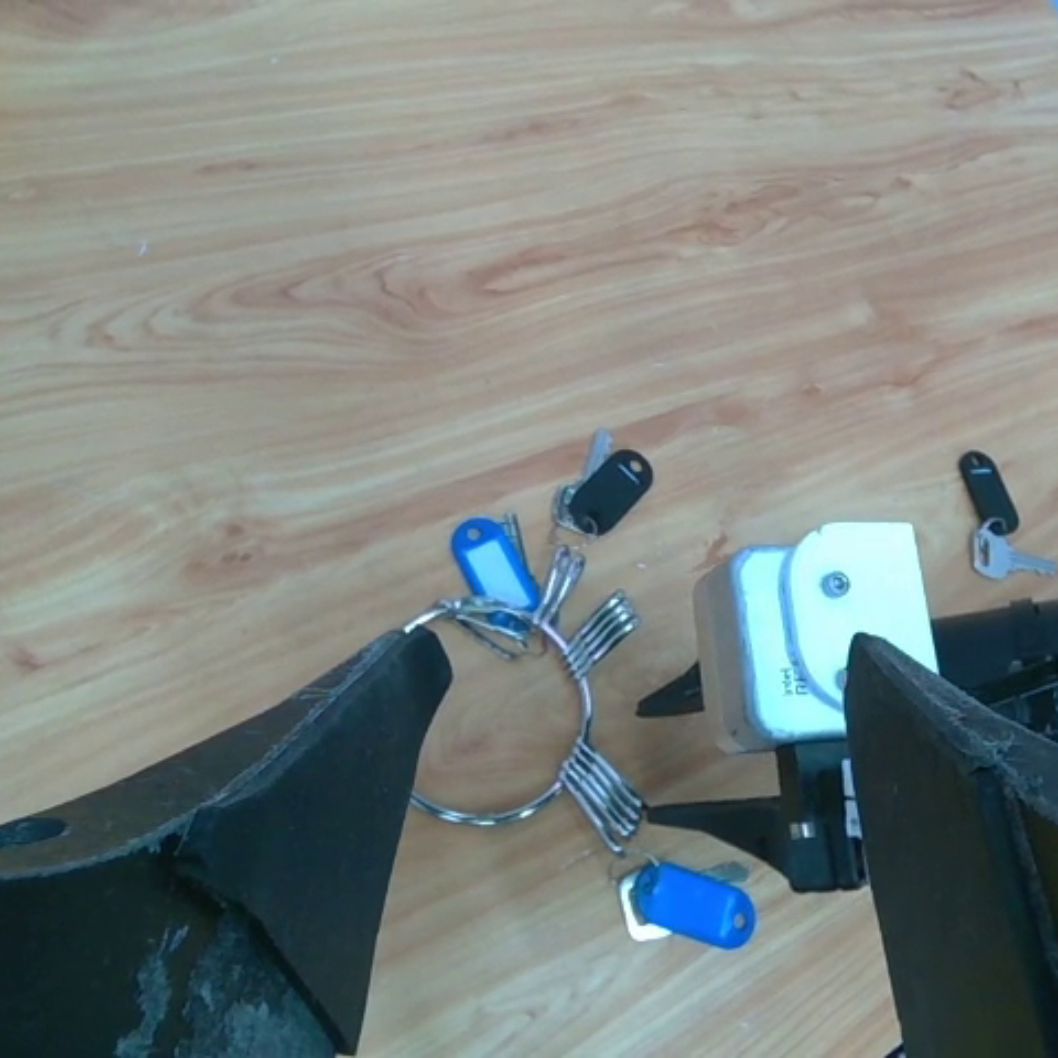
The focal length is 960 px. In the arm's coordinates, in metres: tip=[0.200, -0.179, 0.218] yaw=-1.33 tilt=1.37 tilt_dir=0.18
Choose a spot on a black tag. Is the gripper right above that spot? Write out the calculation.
Black tag: pixel (607, 494)
Going straight down, the gripper lands at: (437, 851)
Gap right in the picture ≈ 0.054 m
Gap up in the picture ≈ 0.148 m
Picture right, in the arm's axes = (cos(yaw), sin(yaw)) = (cos(-1.33), sin(-1.33)) = (0.238, -0.971)
Picture up, in the arm's axes = (-sin(yaw), cos(yaw)) = (0.971, 0.238)
Move = gap right × picture right + gap up × picture up = 0.054 × (0.238, -0.971) + 0.148 × (0.971, 0.238) = (0.157, -0.017) m
New position = tip + move = (0.200, -0.179) + (0.157, -0.017) = (0.357, -0.196) m
Distance to move = √(0.157² + (-0.017)²) = 0.158 m
Lined up (within 0.02 m)? 0.158 ≥ 0.02, so no
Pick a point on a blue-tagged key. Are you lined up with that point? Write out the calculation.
Blue-tagged key: pixel (684, 902)
Going straight down, the gripper lands at: (437, 851)
Gap right in the picture ≈ 0.090 m
Gap up in the picture ≈ -0.013 m
Picture right, in the arm's axes = (cos(yaw), sin(yaw)) = (cos(-1.33), sin(-1.33)) = (0.238, -0.971)
Picture up, in the arm's axes = (-sin(yaw), cos(yaw)) = (0.971, 0.238)
Move = gap right × picture right + gap up × picture up = 0.090 × (0.238, -0.971) + (-0.013) × (0.971, 0.238) = (0.009, -0.090) m
New position = tip + move = (0.200, -0.179) + (0.009, -0.090) = (0.209, -0.269) m
Distance to move = √(0.009² + (-0.090)²) = 0.090 m
Lined up (within 0.02 m)? 0.090 ≥ 0.02, so no
